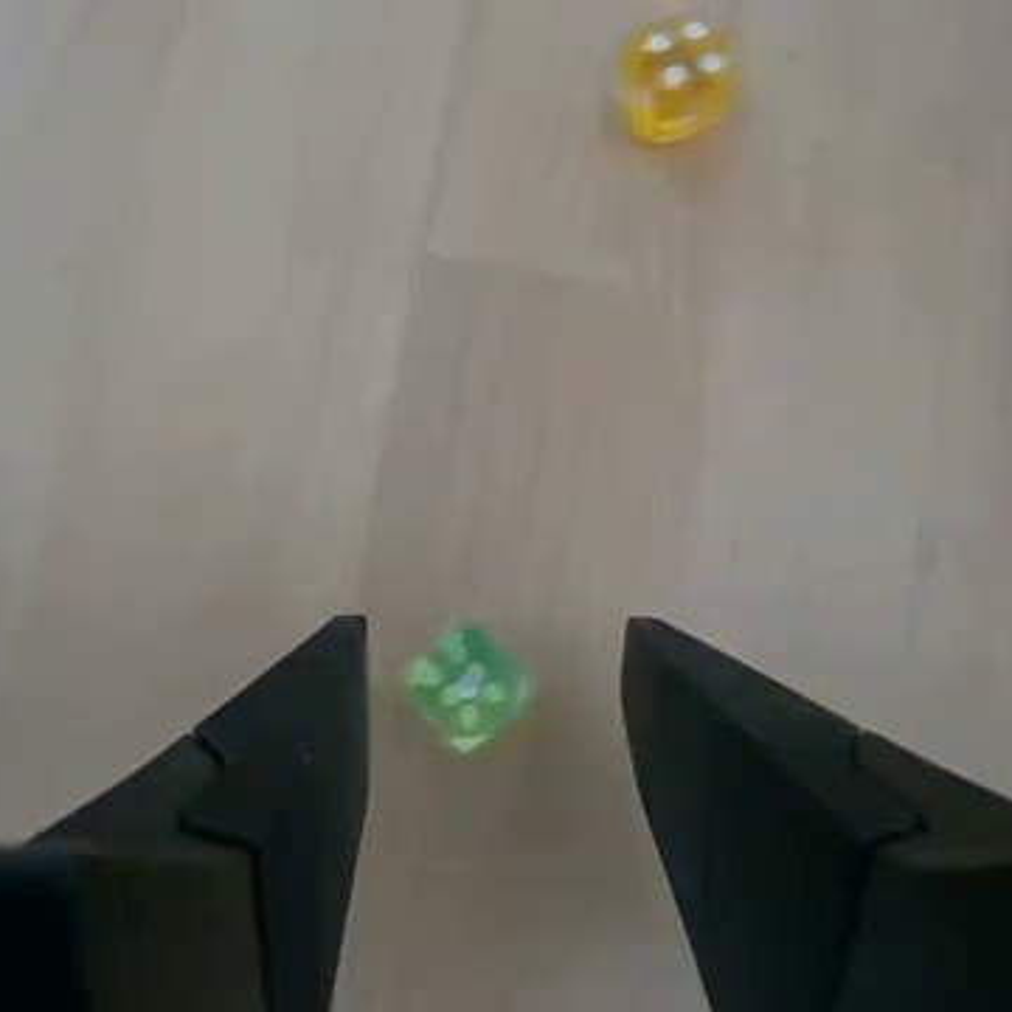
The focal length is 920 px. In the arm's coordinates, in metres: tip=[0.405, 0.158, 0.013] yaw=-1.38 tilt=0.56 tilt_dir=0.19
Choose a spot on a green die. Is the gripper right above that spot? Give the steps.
Green die: pixel (462, 690)
Spot straight below the gripper: (499, 660)
Offset right in the image ≈ -0.006 m
Offset up in the image ≈ -0.004 m
Image right, in the arm's axes = (cos(yaw), sin(yaw)) = (cos(-1.38), sin(-1.38)) = (0.190, -0.982)
Image up, in the arm's axes = (-sin(yaw), cos(yaw)) = (0.982, 0.190)
Move = offset right · image right + offset up · image up = -0.006 · (0.190, -0.982) + (-0.004) · (0.982, 0.190) = (-0.005, 0.005) m
Goal = tip + move = (0.405, 0.158) + (-0.005, 0.005) = (0.400, 0.163) m
Length of the move = √((-0.005)² + 0.005²) = 0.007 m
Lined up (within 0.02 m)? 0.007 < 0.02, so yes
